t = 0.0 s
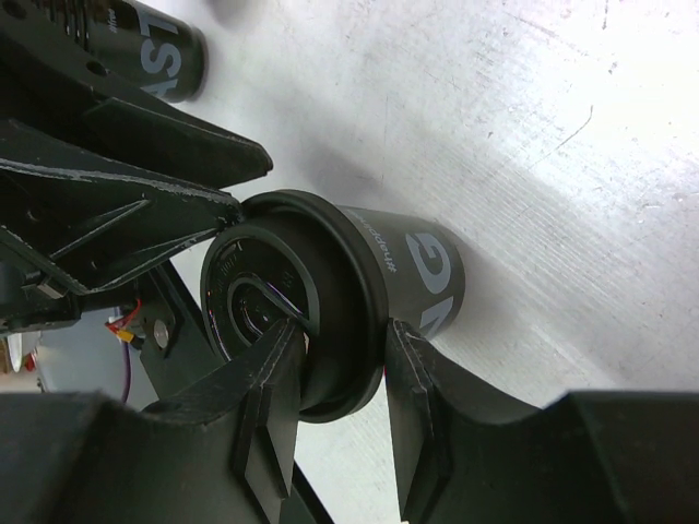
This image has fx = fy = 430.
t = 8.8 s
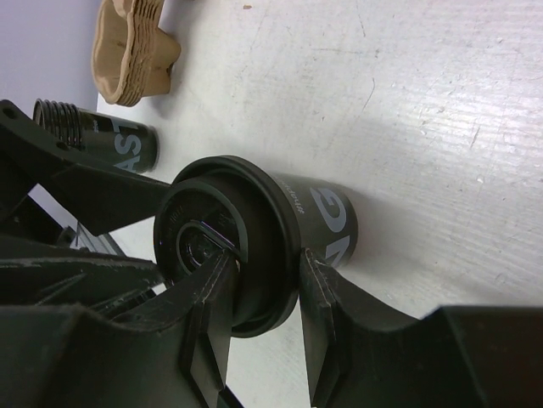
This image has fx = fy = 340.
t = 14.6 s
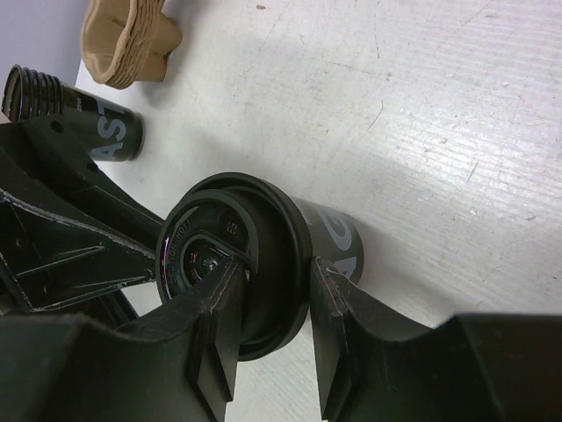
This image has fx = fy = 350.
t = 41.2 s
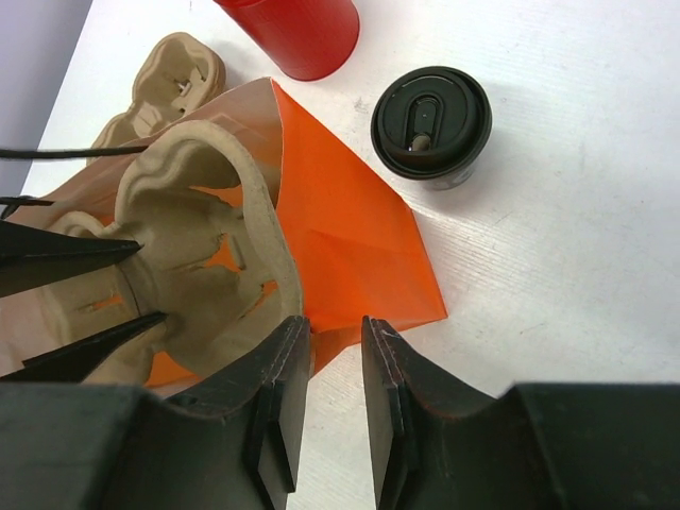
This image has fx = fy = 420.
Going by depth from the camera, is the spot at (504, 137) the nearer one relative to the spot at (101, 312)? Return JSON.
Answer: {"estimate": false}
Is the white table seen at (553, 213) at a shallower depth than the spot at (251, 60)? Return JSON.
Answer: {"estimate": true}
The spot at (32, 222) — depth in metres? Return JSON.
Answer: {"estimate_m": 0.221}
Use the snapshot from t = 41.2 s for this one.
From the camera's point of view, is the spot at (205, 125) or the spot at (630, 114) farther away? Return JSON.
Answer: {"estimate": "spot at (630, 114)"}
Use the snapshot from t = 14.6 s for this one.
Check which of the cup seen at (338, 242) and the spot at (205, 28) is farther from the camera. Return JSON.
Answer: {"estimate": "spot at (205, 28)"}
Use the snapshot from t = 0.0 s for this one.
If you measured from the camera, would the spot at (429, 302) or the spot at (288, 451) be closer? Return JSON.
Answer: {"estimate": "spot at (288, 451)"}
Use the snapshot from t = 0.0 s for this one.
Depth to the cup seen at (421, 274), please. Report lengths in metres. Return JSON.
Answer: {"estimate_m": 0.172}
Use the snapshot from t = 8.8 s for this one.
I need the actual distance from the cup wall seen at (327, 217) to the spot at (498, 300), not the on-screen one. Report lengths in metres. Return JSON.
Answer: {"estimate_m": 0.093}
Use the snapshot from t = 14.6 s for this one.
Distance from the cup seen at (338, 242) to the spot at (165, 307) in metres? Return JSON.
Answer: {"estimate_m": 0.115}
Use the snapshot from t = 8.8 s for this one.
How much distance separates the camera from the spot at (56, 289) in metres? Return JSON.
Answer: {"estimate_m": 0.159}
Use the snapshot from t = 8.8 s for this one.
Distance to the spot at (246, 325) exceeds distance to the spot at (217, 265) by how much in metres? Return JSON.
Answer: {"estimate_m": 0.032}
